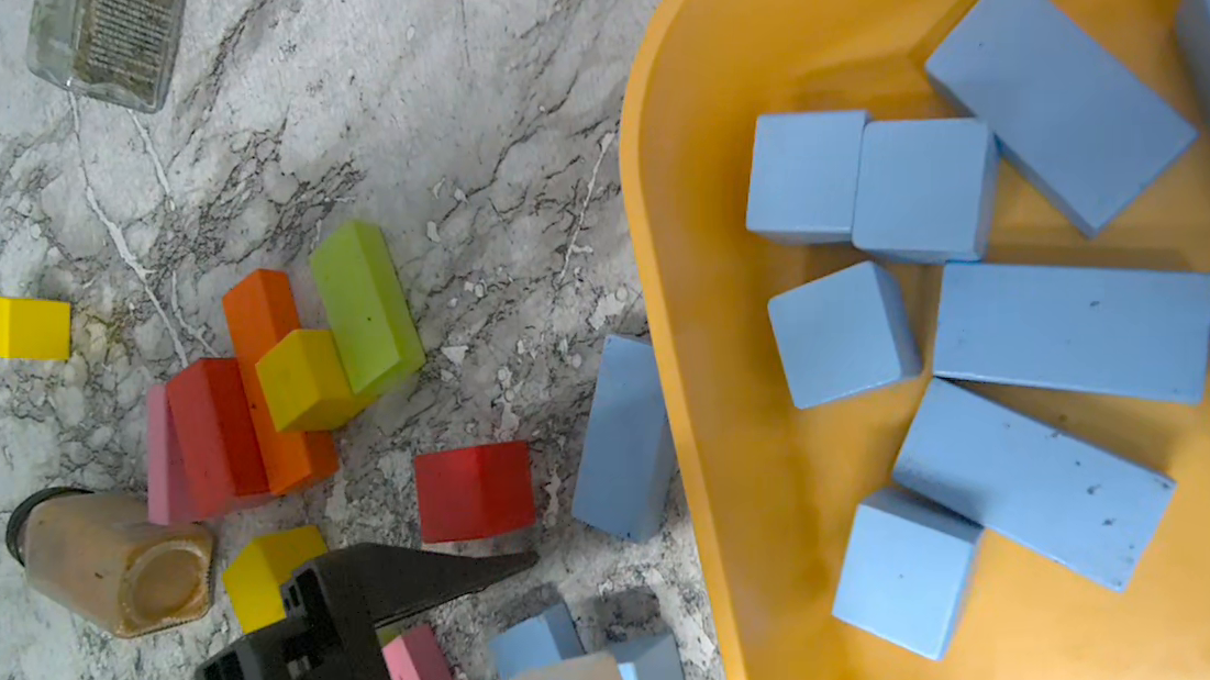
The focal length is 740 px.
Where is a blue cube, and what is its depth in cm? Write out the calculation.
Position in the image: (911, 545)
Edges: (847, 546), (964, 596)
Size in pixels = sqrt((964 - 847)^2 + (596 - 546)^2) = 127 px
Actual size: about 3.0 cm
Distance = focal length * actual size / size in pixels = 740 * 3.0 / 127 = 17.5 cm
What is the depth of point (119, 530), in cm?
34.6
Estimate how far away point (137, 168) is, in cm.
39.1
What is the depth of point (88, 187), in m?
0.41
